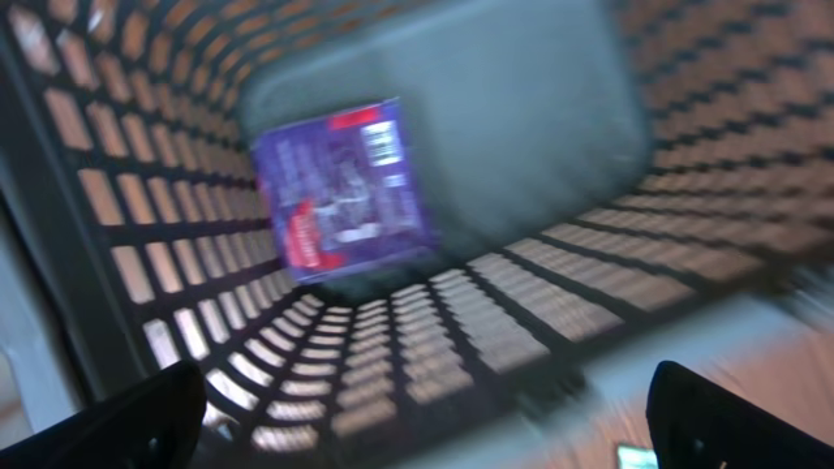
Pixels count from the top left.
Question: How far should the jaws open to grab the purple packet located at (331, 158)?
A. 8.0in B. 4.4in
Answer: B.

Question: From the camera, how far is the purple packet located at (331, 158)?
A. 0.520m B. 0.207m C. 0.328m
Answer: C.

